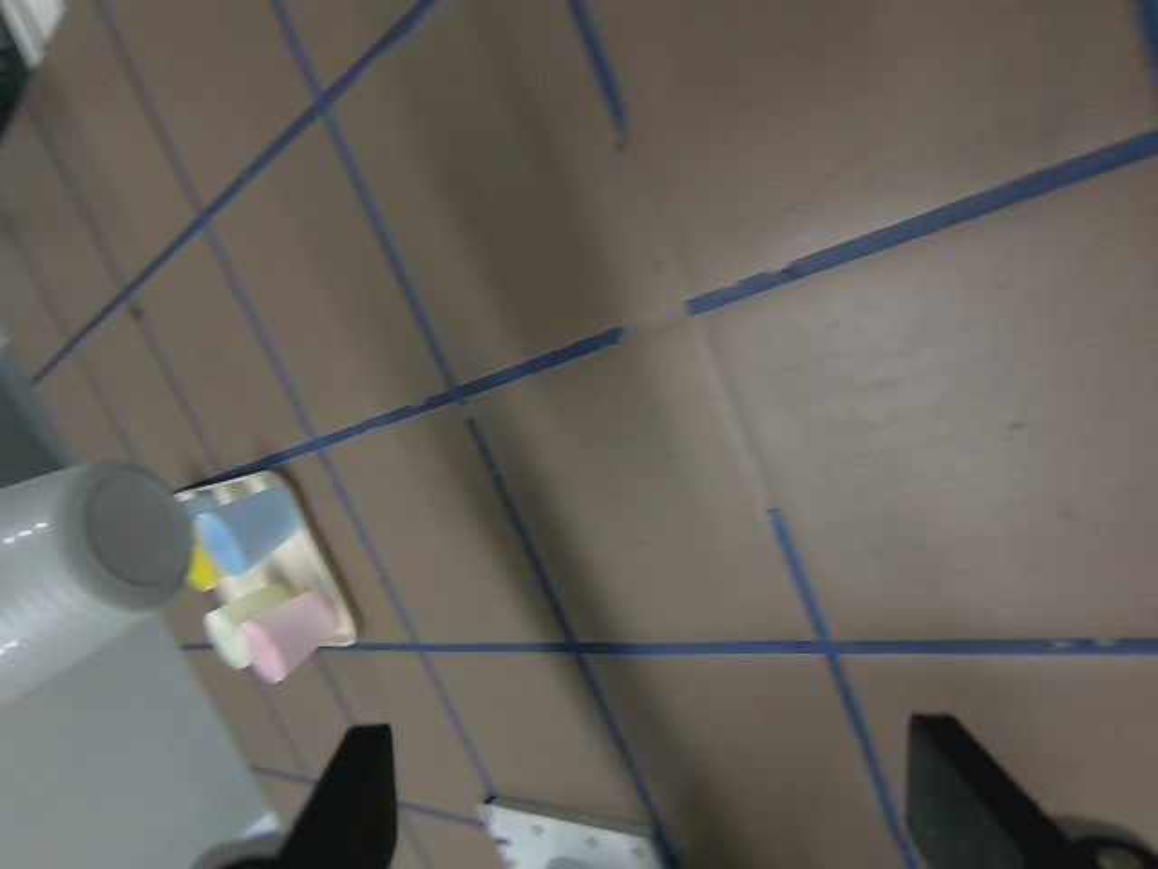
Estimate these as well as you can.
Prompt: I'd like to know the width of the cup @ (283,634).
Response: Roughly 6.2 centimeters.

